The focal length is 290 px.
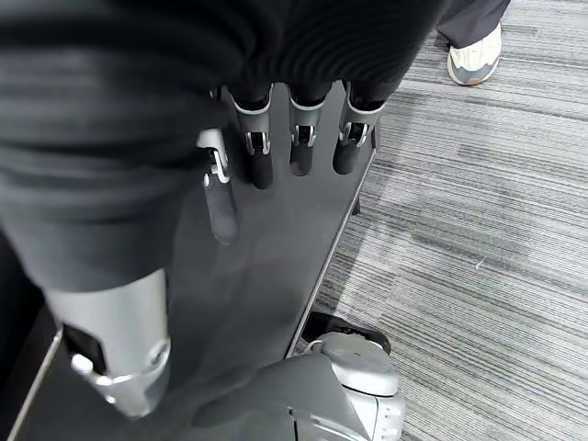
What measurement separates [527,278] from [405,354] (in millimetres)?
253

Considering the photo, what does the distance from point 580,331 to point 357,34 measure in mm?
661

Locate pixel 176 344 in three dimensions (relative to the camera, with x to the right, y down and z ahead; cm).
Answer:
(-6.3, 6.8, 17.7)

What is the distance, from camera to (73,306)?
2.42 inches

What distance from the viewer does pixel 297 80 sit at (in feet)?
0.271

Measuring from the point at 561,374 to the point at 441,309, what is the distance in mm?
198

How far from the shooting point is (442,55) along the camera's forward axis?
671 millimetres

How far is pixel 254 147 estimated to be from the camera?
6.60 inches

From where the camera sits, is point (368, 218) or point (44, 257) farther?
point (368, 218)

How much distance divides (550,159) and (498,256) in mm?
214

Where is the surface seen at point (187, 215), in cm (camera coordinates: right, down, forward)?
(-5.2, -1.0, 16.4)

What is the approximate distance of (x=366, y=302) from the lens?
1.964 feet

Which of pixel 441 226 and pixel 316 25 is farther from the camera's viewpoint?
pixel 441 226

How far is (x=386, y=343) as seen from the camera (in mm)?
553

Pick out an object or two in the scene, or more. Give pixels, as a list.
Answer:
- dark cabinet [275, 267]

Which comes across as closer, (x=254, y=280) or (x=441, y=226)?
(x=254, y=280)

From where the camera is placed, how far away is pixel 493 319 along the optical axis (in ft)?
1.700

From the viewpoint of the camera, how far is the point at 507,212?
55.1 cm
